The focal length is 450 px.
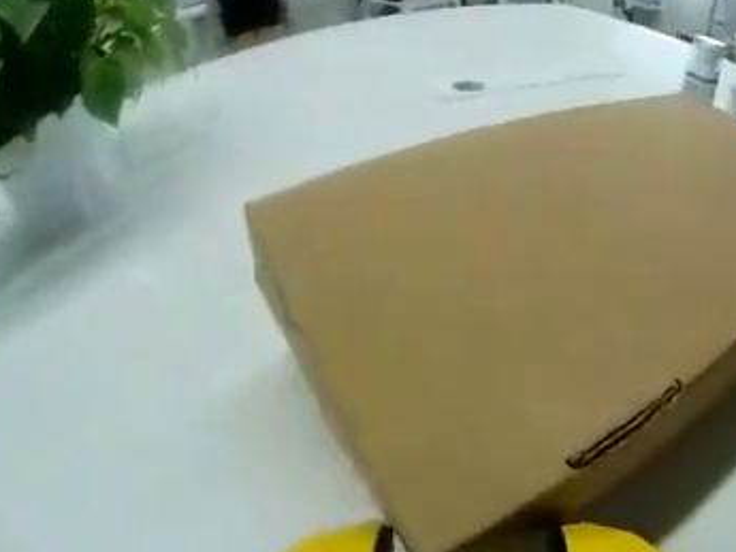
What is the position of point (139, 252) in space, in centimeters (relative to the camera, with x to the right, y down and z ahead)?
(-19.6, -2.4, 34.9)

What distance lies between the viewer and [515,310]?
119 mm

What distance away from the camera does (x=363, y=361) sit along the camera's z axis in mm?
115

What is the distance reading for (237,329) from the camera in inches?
10.35

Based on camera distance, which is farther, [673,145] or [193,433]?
[193,433]

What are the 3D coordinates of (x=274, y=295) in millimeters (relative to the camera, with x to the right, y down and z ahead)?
(-32, 6, 151)

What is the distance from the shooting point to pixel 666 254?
127 mm

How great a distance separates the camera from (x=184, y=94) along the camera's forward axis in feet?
2.290

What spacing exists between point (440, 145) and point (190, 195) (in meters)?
0.294

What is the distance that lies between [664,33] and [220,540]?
521.4cm

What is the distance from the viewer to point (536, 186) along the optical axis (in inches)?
6.28

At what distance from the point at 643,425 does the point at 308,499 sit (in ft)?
0.472

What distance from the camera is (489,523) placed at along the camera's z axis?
8.0 centimetres

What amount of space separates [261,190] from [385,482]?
12.89 inches

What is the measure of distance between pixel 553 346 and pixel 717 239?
89 millimetres

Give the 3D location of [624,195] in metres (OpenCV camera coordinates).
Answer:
(0.096, -0.034, 0.152)

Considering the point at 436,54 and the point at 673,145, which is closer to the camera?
the point at 673,145

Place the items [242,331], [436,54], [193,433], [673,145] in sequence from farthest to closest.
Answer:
[436,54] → [242,331] → [193,433] → [673,145]

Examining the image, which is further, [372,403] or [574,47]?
[574,47]

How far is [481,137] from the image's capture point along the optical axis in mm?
191

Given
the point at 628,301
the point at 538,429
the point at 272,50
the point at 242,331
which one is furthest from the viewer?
the point at 272,50

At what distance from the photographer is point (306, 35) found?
892 mm

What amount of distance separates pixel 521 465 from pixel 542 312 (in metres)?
0.046
